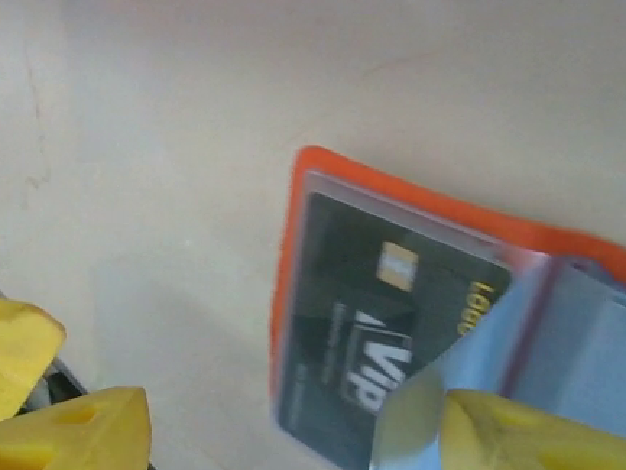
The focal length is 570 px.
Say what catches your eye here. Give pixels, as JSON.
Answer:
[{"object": "clear leaf", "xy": [609, 370]}]

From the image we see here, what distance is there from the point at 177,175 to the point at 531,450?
0.19m

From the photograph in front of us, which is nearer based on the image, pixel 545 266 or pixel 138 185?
pixel 545 266

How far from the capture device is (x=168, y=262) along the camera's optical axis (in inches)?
10.33

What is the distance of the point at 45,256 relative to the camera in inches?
15.64

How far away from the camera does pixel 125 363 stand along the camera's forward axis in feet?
1.10

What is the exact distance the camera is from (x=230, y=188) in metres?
0.21

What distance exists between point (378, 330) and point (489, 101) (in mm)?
63

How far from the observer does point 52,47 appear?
296 mm

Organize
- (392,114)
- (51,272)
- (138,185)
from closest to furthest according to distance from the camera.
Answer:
(392,114) → (138,185) → (51,272)

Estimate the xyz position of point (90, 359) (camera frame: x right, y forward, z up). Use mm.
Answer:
(-151, 381, -84)

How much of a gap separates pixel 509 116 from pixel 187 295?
0.17 m

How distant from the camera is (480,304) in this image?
128 millimetres

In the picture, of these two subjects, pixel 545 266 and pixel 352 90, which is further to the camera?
pixel 352 90

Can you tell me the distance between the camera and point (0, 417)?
16.0 centimetres

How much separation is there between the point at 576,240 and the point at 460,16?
5.6cm

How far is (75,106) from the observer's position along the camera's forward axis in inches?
11.55

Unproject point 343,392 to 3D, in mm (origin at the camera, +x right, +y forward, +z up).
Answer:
(9, 166, -45)
